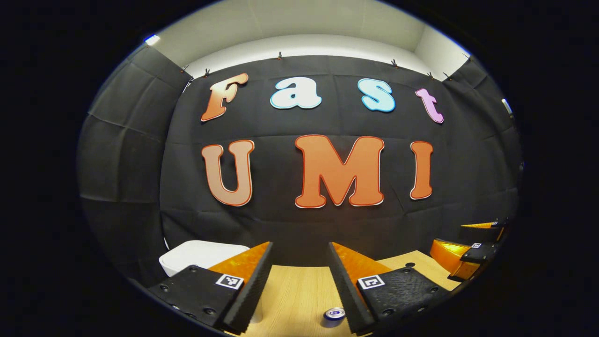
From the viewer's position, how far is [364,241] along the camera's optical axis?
604 millimetres

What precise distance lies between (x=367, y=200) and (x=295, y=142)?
0.429m

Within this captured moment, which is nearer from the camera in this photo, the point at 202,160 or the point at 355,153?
the point at 355,153

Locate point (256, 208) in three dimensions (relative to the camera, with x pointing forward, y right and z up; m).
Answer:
(0.670, -0.203, -0.202)

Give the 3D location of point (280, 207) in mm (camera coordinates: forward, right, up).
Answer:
(657, -86, -188)

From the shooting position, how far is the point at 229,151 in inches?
27.53

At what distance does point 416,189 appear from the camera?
1.689 ft

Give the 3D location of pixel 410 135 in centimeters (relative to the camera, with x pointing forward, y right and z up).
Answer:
(55.6, 53.7, 18.9)

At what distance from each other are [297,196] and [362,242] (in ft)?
1.360

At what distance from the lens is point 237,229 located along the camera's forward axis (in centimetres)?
68.6

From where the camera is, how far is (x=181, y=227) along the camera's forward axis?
0.627 m

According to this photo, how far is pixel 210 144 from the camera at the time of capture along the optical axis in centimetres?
71.8

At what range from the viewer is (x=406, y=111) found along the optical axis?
1.865 ft

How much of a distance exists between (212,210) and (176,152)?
463 mm

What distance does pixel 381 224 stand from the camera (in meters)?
0.576

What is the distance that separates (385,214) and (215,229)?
87.3cm

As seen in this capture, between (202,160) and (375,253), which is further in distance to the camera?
(202,160)

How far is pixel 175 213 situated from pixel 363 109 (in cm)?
121.6

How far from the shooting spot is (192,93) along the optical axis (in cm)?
77.2

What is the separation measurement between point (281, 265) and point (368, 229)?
50.6 centimetres
